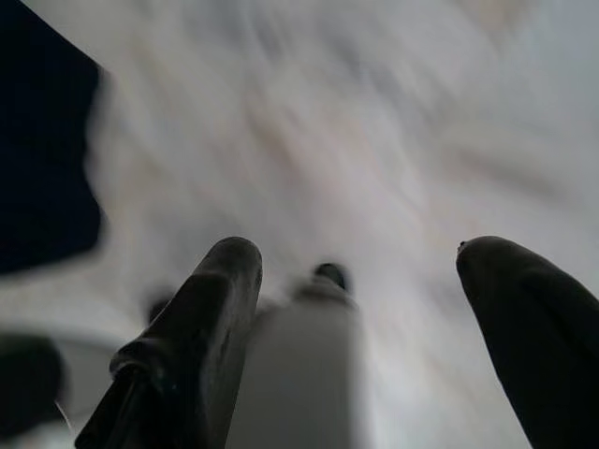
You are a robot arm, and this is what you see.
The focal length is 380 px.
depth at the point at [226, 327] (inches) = 2.7
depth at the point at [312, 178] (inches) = 24.9
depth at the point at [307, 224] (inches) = 24.7
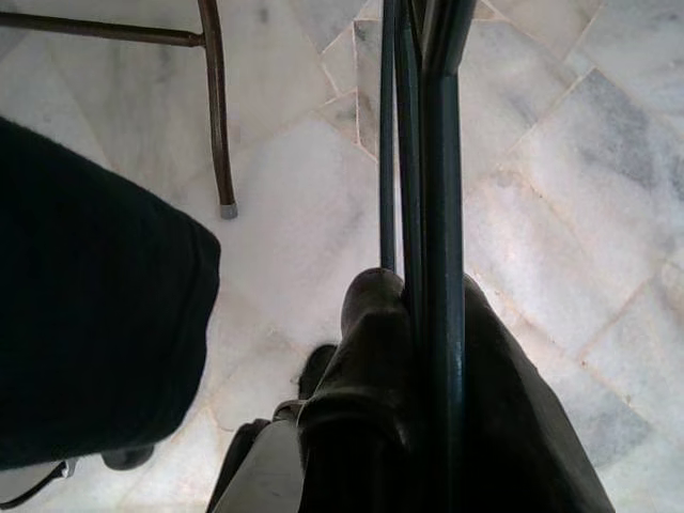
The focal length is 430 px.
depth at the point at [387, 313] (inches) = 2.9
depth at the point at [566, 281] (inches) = 24.6
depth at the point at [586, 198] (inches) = 25.1
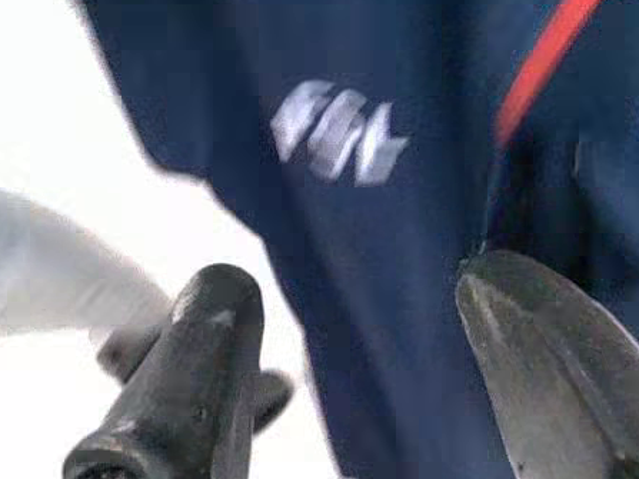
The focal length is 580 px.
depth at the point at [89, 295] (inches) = 14.2
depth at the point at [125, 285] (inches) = 15.4
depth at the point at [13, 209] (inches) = 12.3
